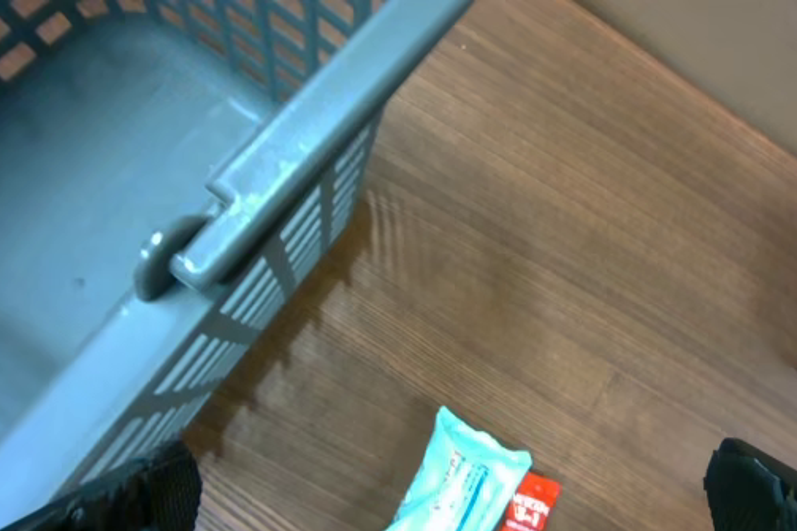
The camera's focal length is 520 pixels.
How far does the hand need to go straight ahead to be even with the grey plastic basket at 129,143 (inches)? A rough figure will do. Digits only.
12
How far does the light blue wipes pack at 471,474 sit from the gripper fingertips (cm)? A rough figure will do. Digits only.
29
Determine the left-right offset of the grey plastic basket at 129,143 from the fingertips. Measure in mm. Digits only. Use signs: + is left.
232
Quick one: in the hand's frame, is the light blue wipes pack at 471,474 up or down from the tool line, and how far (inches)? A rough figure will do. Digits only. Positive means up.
-8
